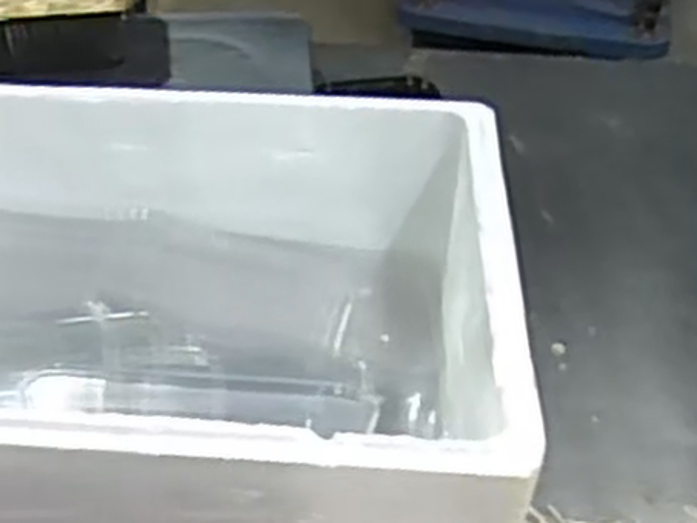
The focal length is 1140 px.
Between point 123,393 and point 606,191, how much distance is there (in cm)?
55.7

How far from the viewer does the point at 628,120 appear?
3.838 feet

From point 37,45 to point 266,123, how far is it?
0.29m

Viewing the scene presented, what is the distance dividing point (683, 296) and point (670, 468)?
7.34 inches

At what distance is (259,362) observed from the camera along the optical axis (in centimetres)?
77.1

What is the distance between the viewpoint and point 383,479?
578mm

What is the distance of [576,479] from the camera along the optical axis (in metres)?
0.85

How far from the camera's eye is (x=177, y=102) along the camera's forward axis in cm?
78.6

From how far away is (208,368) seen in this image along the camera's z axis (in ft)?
2.41

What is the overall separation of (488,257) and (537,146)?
0.46 meters

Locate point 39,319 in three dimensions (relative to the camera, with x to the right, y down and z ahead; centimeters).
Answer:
(-22.1, 4.1, 79.2)

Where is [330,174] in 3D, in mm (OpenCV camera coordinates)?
(-14, -63, 828)

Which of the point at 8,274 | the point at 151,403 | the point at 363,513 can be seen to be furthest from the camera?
the point at 8,274

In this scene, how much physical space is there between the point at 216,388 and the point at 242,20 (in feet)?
1.51

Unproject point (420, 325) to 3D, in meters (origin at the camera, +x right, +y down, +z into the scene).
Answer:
(0.052, 0.048, 0.857)

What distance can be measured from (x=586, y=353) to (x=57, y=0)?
0.53 m

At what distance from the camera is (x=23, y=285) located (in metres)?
0.81

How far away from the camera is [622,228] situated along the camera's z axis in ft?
3.45

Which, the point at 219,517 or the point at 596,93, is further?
the point at 596,93

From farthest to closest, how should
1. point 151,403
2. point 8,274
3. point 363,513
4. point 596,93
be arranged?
1. point 596,93
2. point 8,274
3. point 151,403
4. point 363,513

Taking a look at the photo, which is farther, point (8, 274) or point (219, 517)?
point (8, 274)

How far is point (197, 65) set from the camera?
1027 mm
